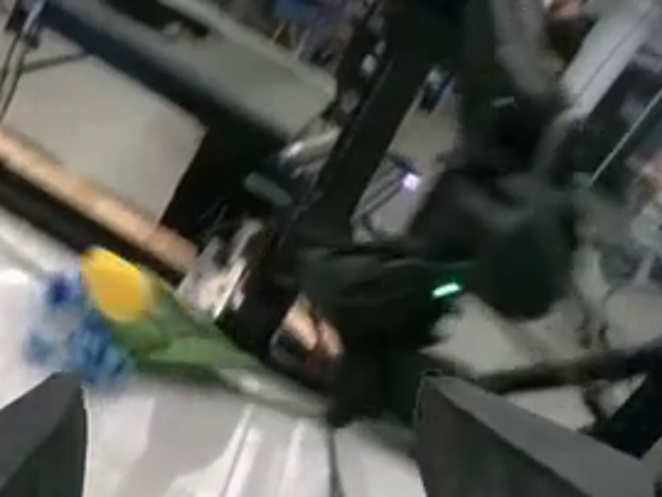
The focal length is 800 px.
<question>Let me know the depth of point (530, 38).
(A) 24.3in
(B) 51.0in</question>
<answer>A</answer>
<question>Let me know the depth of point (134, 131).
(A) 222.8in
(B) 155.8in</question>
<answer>B</answer>
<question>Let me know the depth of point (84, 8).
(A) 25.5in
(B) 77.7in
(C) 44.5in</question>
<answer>C</answer>
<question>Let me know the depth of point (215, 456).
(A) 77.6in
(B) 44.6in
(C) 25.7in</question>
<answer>C</answer>
